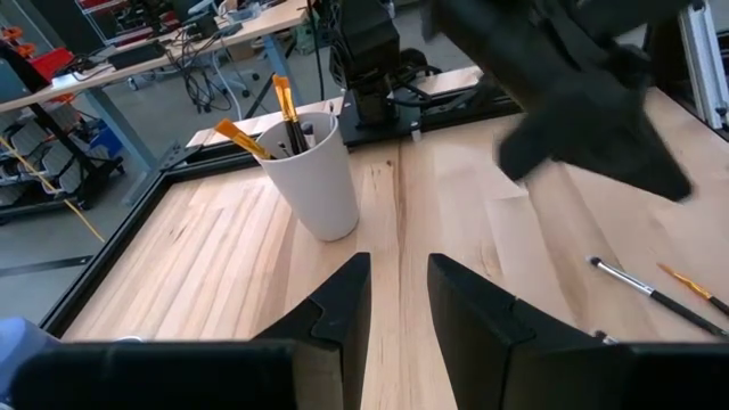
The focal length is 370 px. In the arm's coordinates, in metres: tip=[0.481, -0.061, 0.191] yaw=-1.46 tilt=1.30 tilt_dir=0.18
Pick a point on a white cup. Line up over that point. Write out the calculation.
White cup: at (316, 172)
Spot straight below the gripper: below the image
Gap right in the image ≈ -0.078 m
Gap up in the image ≈ 0.217 m
Image right, in the arm's axes = (cos(yaw), sin(yaw)) = (cos(-1.46), sin(-1.46)) = (0.111, -0.994)
Image up, in the arm's axes = (-sin(yaw), cos(yaw)) = (0.994, 0.111)
Move = gap right * image right + gap up * image up = -0.078 * (0.111, -0.994) + 0.217 * (0.994, 0.111) = (0.207, 0.102) m
Target = tip + move = (0.481, -0.061) + (0.207, 0.102) = (0.688, 0.041) m
Distance to move = sqrt(0.207^2 + 0.102^2) = 0.231 m
Lined up before the move (within 0.02 m)? 0.231 >= 0.02, so no
